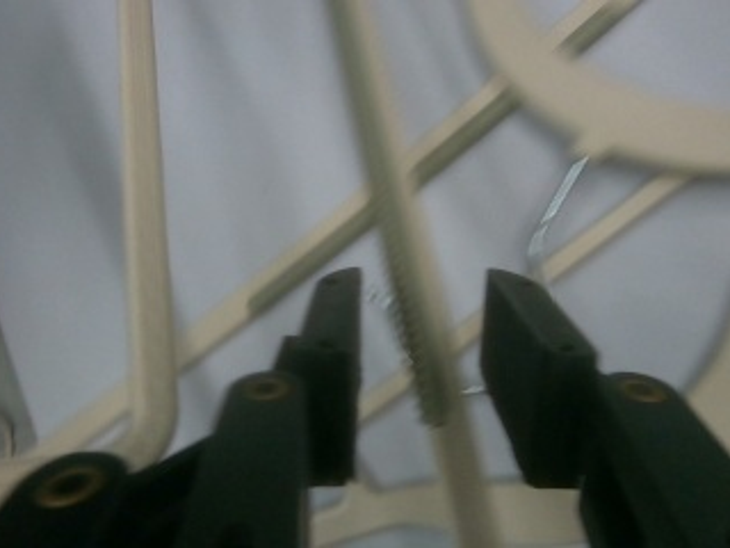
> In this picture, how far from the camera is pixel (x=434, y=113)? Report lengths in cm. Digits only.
16.2
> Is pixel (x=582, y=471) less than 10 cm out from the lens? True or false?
true
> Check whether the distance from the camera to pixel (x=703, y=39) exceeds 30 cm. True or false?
false
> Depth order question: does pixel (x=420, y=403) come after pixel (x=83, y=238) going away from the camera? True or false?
false
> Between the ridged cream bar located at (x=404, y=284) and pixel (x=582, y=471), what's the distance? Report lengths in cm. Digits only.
8.9
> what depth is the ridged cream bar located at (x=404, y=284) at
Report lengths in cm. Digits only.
15.4
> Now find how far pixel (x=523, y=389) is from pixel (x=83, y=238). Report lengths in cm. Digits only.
19.0
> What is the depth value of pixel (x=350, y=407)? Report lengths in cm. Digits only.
7.6
